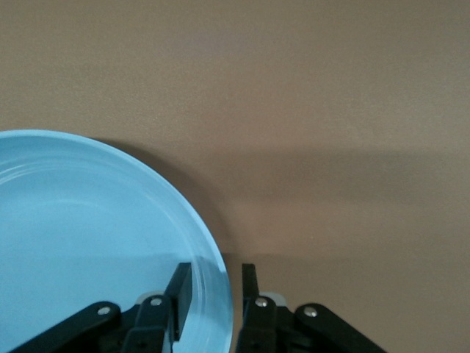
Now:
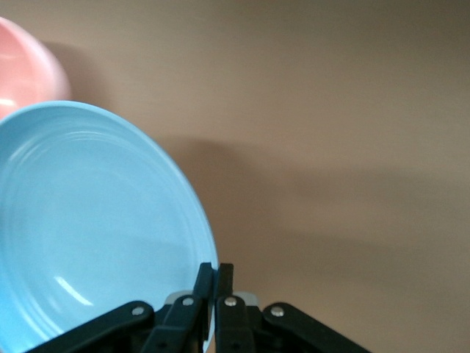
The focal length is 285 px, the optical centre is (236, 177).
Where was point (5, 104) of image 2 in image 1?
out of view
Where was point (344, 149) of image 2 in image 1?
[204, 111]
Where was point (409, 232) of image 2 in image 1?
[331, 237]
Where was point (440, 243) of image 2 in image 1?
[379, 248]
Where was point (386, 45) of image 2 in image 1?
out of view
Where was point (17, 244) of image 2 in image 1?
out of view
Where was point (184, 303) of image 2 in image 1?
on the gripper
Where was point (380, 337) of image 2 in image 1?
out of view
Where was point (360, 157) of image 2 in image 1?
[233, 122]
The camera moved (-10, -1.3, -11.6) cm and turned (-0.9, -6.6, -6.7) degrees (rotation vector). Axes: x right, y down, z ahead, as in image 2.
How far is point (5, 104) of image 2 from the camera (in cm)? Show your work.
Match in image 1: out of view, so can't triangulate
Depth ~ 30.4 cm
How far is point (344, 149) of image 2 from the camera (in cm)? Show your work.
Match in image 1: (204, 111)
Lens distortion: small
Corrected for the turn = (204, 111) rotated by (0.9, 6.6, 6.7) degrees = (245, 105)
Shift in x = 245 - 344 = -99 px
Pixels from centre = 245 - 236 = 9 px
Depth = (focal length * move right - pixels from centre * move ahead) / shift = (285 * (-10) - 9 * (-11.6)) / (-99) = (-2850 - (-104.4)) / (-99) = -2745.6 / (-99) = 27.7 cm
